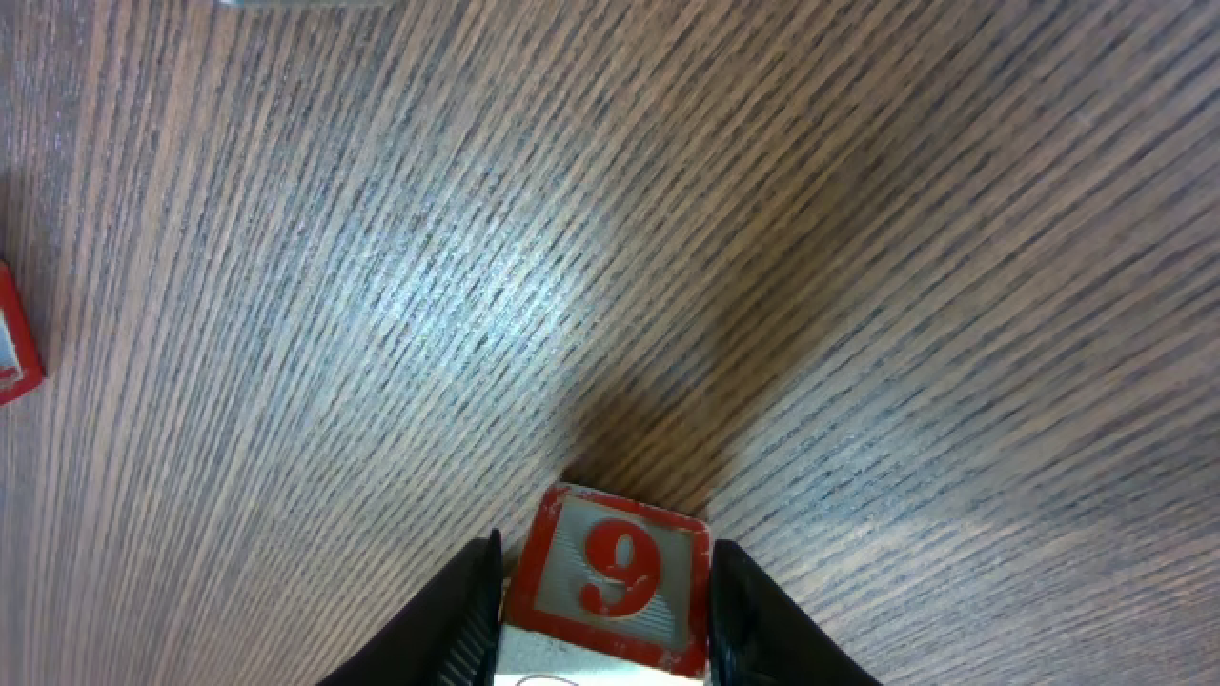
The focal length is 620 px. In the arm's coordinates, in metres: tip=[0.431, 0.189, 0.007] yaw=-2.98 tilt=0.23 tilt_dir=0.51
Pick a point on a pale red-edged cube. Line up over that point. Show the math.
Pale red-edged cube: pixel (607, 591)
Where the gripper would land: (602, 568)
Gap right in the image ≈ 0.001 m
Gap up in the image ≈ 0.001 m
Image right, in the arm's axes = (cos(yaw), sin(yaw)) = (cos(-2.98), sin(-2.98)) = (-0.987, -0.161)
Image up, in the arm's axes = (-sin(yaw), cos(yaw)) = (0.161, -0.987)
Move = gap right · image right + gap up · image up = 0.001 · (-0.987, -0.161) + 0.001 · (0.161, -0.987) = (-0.001, -0.001) m
Target = tip + move = (0.431, 0.189) + (-0.001, -0.001) = (0.430, 0.188) m
Distance to move = √((-0.001)² + (-0.001)²) = 0.001 m
Lined up already (within 0.02 m)? 0.001 < 0.02, so yes
